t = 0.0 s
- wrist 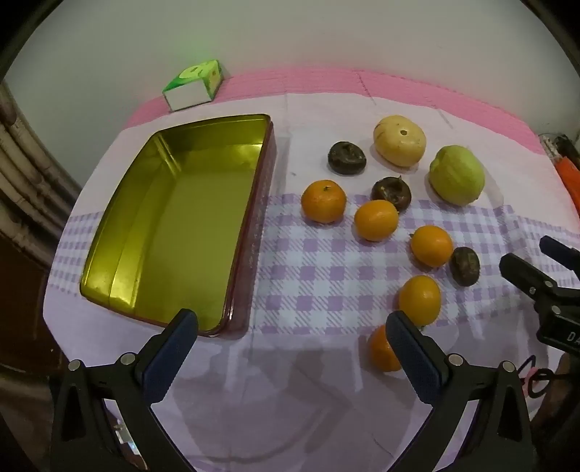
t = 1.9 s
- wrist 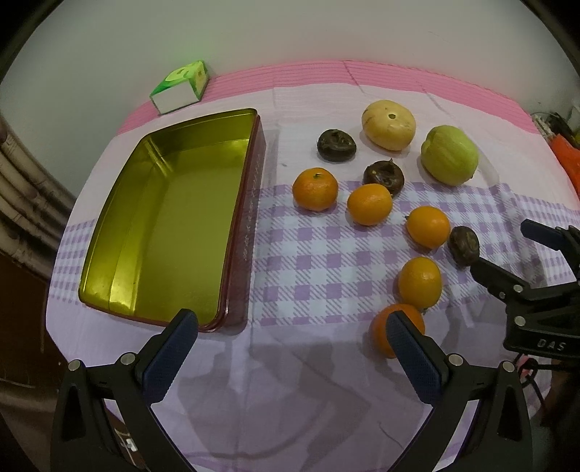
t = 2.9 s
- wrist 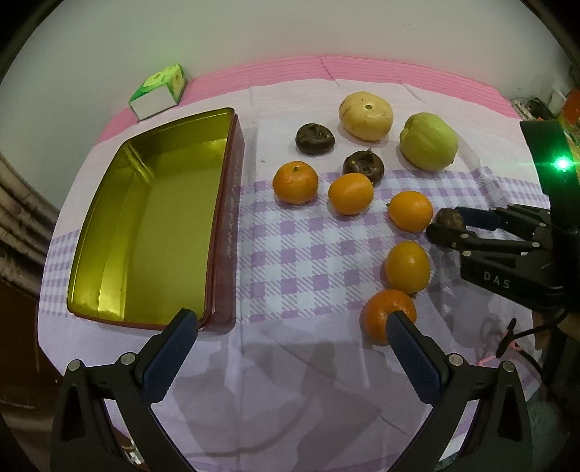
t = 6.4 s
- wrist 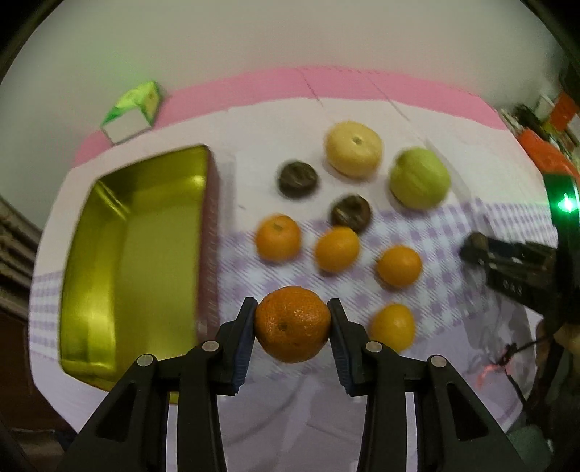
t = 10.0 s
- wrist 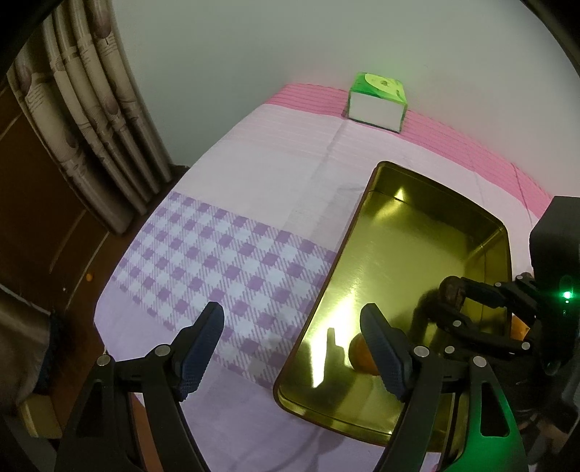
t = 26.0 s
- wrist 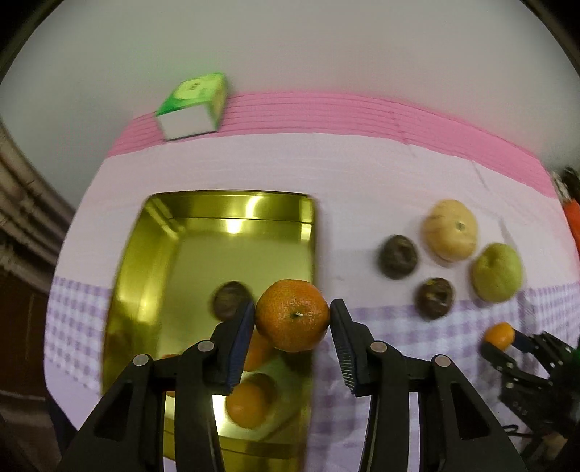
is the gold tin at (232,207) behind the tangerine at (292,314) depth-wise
Yes
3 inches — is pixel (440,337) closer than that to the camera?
No
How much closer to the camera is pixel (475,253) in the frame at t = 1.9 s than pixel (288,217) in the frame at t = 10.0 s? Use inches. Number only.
3.1
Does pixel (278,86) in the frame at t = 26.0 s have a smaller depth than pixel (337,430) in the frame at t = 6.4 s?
No
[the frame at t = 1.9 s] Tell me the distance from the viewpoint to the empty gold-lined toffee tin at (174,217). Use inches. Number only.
8.9
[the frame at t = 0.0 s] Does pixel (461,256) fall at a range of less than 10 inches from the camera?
Yes
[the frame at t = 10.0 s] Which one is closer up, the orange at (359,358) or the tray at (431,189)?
orange
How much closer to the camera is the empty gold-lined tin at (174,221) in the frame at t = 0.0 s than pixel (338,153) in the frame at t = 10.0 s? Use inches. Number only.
2.1
